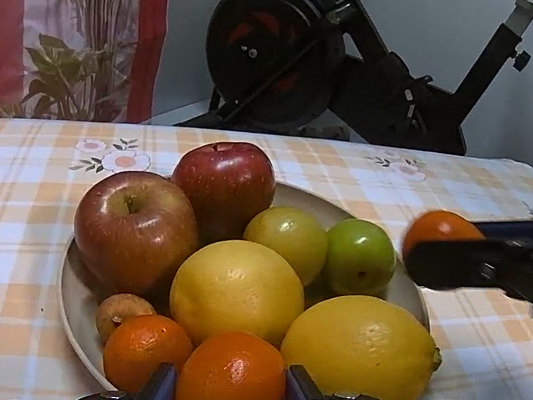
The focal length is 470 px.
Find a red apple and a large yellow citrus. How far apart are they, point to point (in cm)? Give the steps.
Red apple: pixel (135, 221), depth ~ 21.2 cm
Large yellow citrus: pixel (236, 285), depth ~ 19.2 cm
Offset across the image ~ 5.4 cm
Depth offset = 21.2 - 19.2 = 2.0 cm
Straight-line distance = sqrt(offset across the image**2 + depth offset**2) = sqrt(5.4**2 + 2.0**2) = 5.8 cm
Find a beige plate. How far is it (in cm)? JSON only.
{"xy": [80, 293], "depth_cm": 22.2}
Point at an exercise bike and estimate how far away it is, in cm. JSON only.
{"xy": [280, 66], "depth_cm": 125.9}
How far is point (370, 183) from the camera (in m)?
0.40
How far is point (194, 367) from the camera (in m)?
0.15
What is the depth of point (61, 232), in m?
0.28
